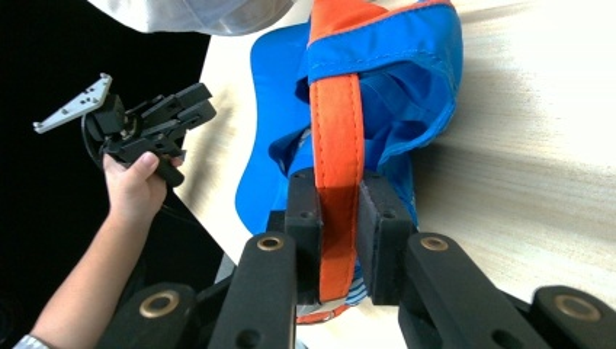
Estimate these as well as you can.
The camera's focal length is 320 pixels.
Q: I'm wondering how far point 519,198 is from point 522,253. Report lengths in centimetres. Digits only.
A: 2.2
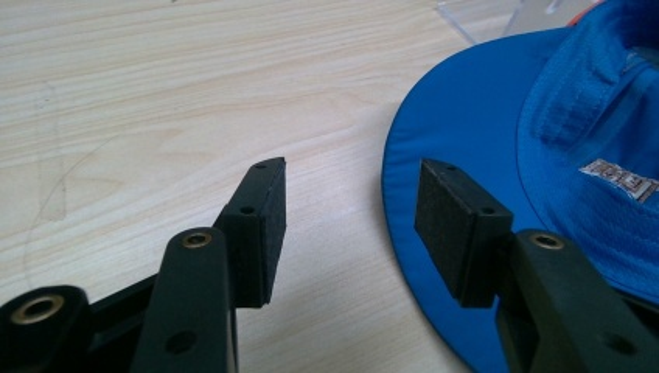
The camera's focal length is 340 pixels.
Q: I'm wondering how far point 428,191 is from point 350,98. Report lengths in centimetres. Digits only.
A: 10.4
